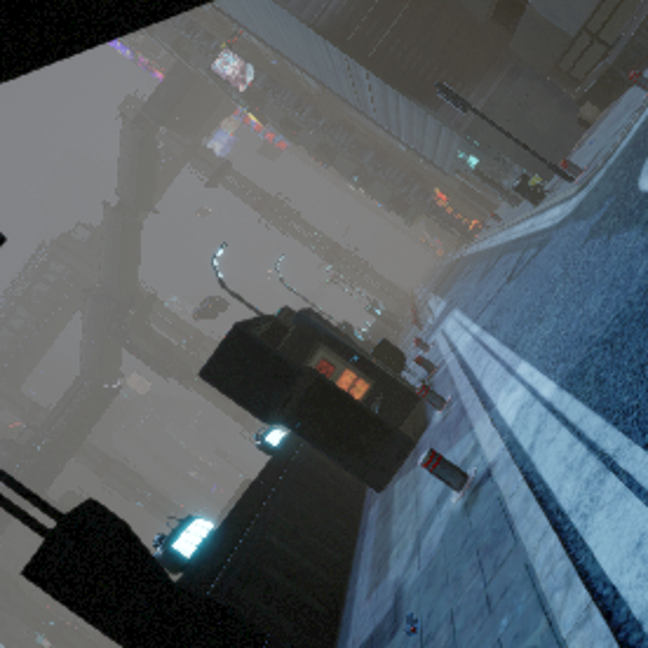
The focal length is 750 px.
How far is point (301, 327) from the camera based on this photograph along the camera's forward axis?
17.3m

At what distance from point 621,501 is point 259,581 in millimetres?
6151

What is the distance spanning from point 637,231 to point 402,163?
139 feet

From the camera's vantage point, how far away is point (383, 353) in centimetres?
1895

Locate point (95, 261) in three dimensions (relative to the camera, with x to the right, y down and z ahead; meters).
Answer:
(-22.69, -6.76, 80.03)

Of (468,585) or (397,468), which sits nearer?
(468,585)

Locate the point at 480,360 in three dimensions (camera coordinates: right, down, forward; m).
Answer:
(2.82, 0.61, 13.19)

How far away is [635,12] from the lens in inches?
720

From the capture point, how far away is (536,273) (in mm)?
13556

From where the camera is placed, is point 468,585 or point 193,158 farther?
point 193,158

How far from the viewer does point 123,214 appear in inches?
2522

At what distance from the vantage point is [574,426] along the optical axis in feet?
20.8

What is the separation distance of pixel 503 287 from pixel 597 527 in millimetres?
12311

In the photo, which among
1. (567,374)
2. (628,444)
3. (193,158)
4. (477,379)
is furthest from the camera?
(193,158)

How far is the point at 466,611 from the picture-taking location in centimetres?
604

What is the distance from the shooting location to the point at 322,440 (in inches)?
545

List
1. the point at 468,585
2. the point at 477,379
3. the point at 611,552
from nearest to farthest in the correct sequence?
the point at 611,552, the point at 468,585, the point at 477,379

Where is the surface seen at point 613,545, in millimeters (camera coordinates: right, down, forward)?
(1733, 1299, 4399)

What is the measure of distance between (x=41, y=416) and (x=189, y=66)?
1625 inches

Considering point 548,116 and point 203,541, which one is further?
point 548,116

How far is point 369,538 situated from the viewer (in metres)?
12.1

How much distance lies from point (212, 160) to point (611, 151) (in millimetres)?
66974

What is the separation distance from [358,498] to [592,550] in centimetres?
1076
